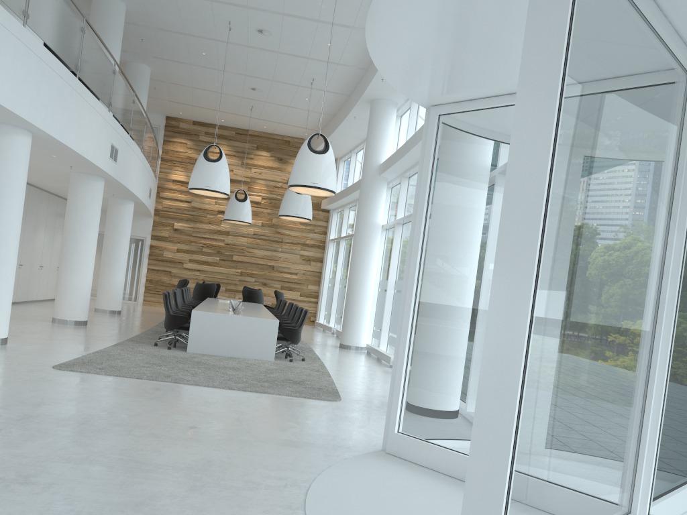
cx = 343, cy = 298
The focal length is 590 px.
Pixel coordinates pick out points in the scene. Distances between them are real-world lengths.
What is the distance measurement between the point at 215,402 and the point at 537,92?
517 cm

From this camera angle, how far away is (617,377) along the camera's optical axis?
2.07 metres

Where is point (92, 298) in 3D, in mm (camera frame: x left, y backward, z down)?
(8757, -20793, -22)

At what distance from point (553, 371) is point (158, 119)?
2105 centimetres

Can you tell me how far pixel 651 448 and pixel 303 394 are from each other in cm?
586

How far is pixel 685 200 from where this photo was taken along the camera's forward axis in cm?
200

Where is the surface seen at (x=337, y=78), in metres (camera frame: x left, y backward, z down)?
(0.14, -14.97, -5.55)

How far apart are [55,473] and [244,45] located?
12.0 m

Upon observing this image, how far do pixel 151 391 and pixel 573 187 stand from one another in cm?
556

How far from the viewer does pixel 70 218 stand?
39.5 feet

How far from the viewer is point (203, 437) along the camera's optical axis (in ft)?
16.7

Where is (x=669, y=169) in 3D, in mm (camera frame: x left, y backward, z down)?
(-1113, -2028, -441)

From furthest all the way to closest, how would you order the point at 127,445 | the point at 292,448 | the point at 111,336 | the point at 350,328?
the point at 350,328 → the point at 111,336 → the point at 292,448 → the point at 127,445

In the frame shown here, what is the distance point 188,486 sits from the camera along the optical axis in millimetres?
3878

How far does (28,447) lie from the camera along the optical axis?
13.9ft

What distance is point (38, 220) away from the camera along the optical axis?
52.5 ft

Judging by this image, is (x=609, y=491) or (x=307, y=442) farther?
(x=307, y=442)

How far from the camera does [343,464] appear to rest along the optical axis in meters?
4.81

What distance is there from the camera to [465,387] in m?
4.86

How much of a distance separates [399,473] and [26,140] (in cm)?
720

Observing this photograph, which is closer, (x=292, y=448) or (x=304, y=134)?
(x=292, y=448)

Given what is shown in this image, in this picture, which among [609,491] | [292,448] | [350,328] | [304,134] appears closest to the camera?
[609,491]
